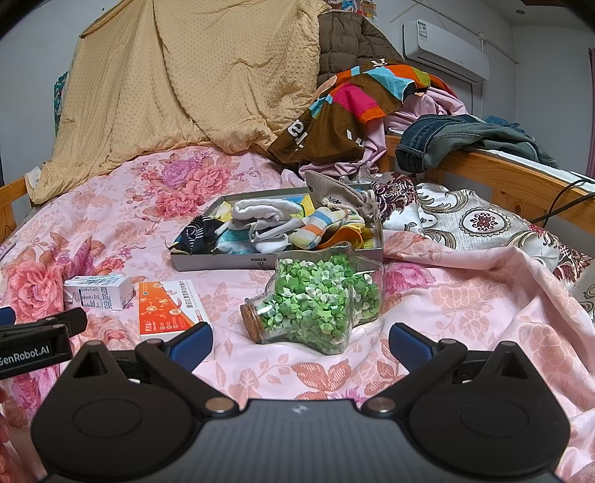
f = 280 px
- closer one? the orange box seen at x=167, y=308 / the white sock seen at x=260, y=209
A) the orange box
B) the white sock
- A)
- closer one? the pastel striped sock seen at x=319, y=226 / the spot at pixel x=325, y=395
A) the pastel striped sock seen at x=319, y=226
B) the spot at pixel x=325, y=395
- B)
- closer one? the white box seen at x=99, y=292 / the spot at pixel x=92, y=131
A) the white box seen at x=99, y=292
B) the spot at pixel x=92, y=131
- A)
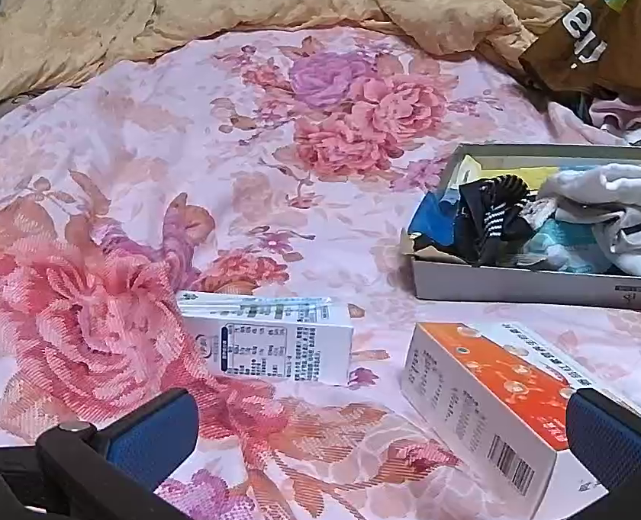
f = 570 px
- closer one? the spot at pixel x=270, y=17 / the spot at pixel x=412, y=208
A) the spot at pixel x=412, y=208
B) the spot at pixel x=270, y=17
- A)
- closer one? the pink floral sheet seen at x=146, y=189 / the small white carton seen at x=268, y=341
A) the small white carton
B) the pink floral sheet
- A)
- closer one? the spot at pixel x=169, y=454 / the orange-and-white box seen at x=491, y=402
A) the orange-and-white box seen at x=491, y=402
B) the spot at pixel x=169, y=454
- B)
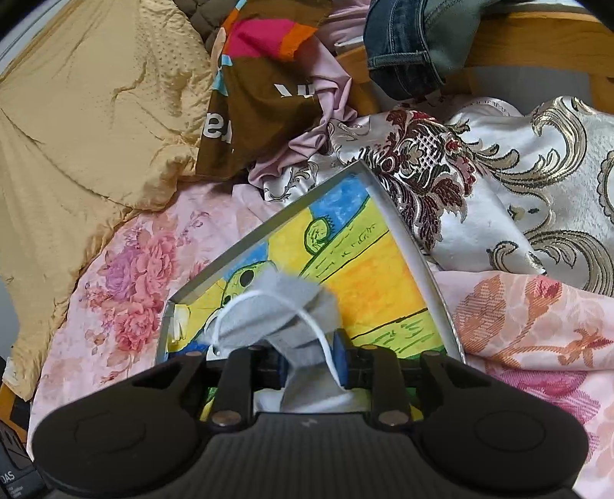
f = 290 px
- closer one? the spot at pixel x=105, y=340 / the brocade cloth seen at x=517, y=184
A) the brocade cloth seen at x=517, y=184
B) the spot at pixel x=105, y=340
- A)
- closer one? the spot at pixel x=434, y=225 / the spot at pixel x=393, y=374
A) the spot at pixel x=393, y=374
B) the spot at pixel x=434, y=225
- A)
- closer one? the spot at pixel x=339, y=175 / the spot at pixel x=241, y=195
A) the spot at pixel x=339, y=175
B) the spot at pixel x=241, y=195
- A)
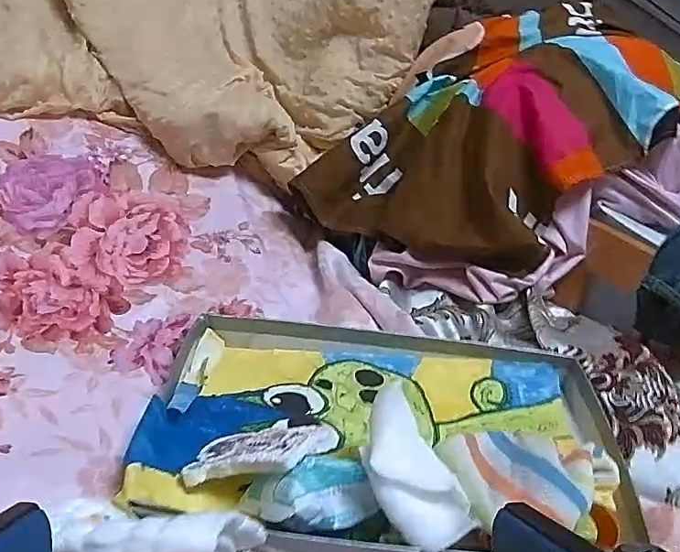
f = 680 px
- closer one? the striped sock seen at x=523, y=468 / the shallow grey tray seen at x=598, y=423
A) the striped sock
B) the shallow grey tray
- A)
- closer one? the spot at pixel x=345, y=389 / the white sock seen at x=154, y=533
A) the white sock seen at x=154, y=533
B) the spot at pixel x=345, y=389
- A)
